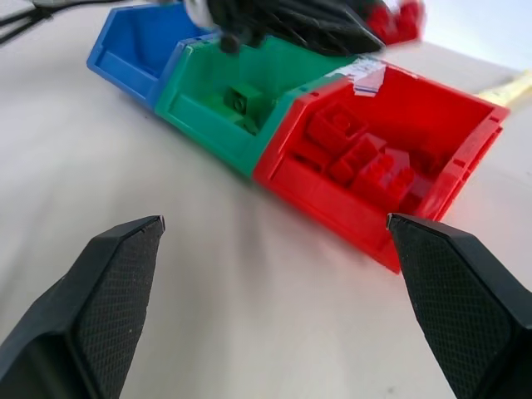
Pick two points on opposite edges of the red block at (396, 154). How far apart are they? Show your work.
True size: about 12.0 cm
Edge pixels: (306, 95), (456, 194)
Apparent size = sqrt((456 - 306)^2 + (194 - 95)^2) = 180 px
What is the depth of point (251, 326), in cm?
19.2
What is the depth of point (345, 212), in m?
0.224
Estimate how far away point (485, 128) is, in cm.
23.7
